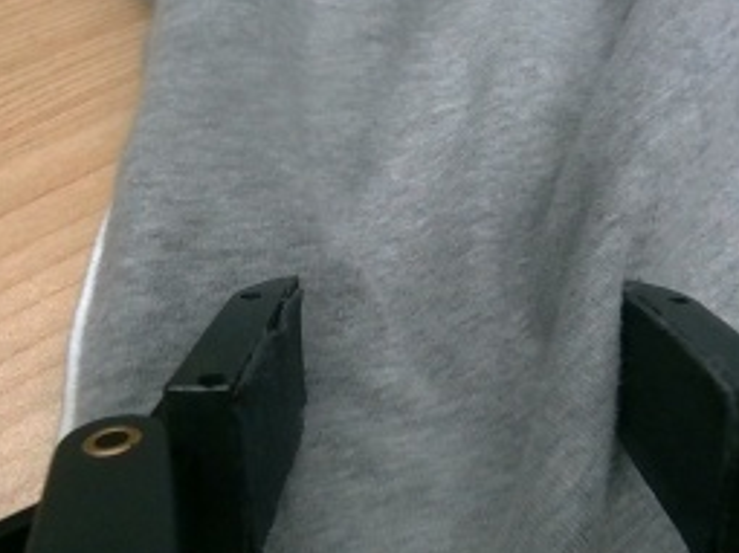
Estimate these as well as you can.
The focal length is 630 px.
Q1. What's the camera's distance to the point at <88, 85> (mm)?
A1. 145 mm

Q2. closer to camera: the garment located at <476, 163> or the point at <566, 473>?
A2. The point at <566, 473>

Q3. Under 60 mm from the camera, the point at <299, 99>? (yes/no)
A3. No

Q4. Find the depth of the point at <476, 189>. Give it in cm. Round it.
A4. 11 cm

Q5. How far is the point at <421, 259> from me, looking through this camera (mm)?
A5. 105 mm

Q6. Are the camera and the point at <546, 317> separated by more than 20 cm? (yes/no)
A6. No

